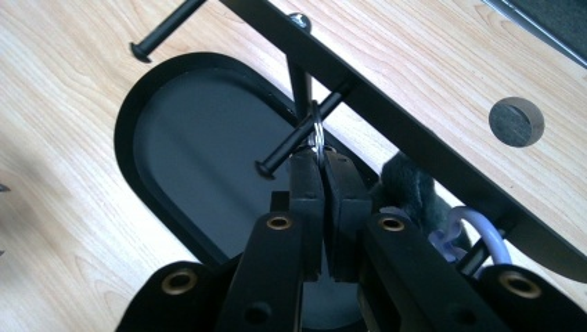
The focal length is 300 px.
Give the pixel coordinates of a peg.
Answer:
(298, 136)

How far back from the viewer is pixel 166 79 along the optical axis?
0.984ft

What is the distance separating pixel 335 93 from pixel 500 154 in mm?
245

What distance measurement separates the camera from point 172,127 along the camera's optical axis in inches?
11.75

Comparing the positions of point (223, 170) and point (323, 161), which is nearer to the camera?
point (323, 161)

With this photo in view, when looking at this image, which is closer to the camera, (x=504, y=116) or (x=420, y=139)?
(x=420, y=139)

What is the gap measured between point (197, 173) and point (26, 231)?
17.7cm

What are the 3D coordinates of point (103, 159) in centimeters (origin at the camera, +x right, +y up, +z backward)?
(-19.0, 0.6, -29.9)

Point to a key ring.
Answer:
(317, 130)

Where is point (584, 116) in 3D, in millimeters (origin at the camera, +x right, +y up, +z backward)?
(272, 46, -279)

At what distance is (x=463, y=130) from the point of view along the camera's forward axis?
0.928ft

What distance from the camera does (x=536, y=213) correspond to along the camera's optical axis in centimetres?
26.6

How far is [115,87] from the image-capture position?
1.024 ft

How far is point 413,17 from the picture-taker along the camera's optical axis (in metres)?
0.307

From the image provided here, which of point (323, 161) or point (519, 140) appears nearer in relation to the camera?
point (323, 161)

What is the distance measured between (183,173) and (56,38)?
0.216 m

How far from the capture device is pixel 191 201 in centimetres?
28.5

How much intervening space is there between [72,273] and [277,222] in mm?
304

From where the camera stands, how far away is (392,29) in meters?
0.305
